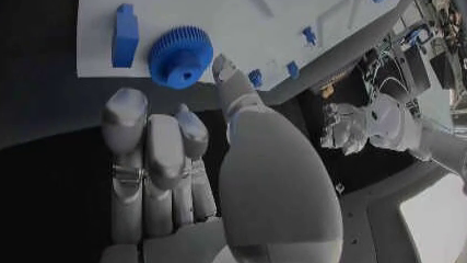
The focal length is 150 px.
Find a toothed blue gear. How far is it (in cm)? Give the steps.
Pixel: (177, 60)
Edge pixels: (181, 26), (181, 88)
Size in the image = 88 - 26 = 62 px
Physical size ~ 4.5 cm
Distance = focal length * physical size / size in the image = 150 * 4.5 / 62 = 10.9 cm
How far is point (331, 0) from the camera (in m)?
0.114
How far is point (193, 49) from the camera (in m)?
0.113
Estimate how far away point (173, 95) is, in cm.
21.8
